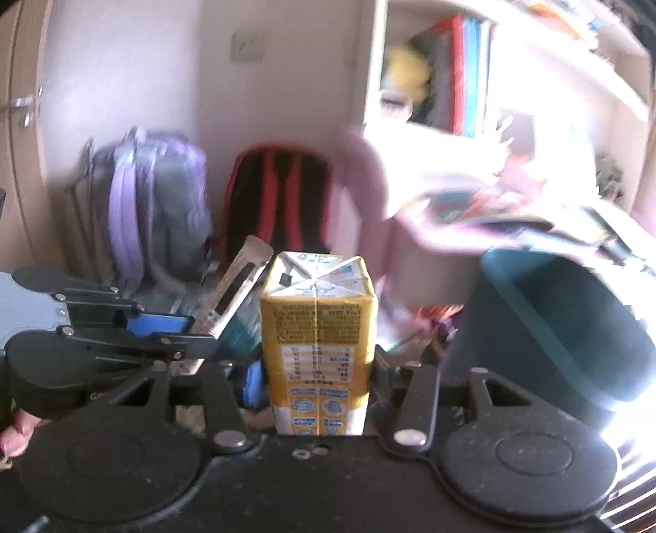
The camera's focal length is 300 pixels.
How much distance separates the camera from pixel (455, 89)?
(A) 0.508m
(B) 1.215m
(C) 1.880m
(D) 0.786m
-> (A) 0.508m
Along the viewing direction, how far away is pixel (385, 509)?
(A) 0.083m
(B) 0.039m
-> (B) 0.039m
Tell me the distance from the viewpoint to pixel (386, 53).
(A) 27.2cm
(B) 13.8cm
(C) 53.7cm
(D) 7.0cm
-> (C) 53.7cm
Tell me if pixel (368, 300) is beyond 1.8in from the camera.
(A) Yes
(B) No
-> (A) Yes
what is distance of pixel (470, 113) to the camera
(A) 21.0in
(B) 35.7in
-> (A) 21.0in
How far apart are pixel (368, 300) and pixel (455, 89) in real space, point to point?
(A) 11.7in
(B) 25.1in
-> (B) 25.1in
